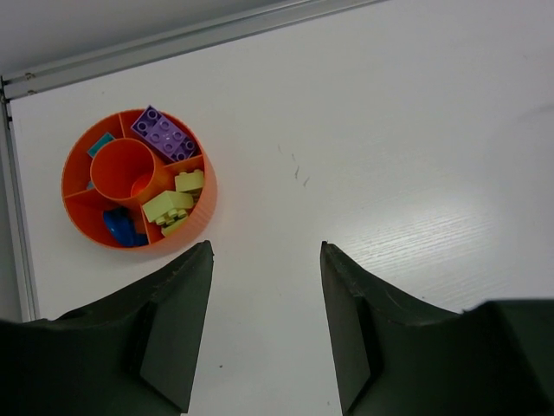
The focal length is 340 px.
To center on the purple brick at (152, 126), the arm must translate left.
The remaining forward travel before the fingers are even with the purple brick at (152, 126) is 20.8 centimeters.
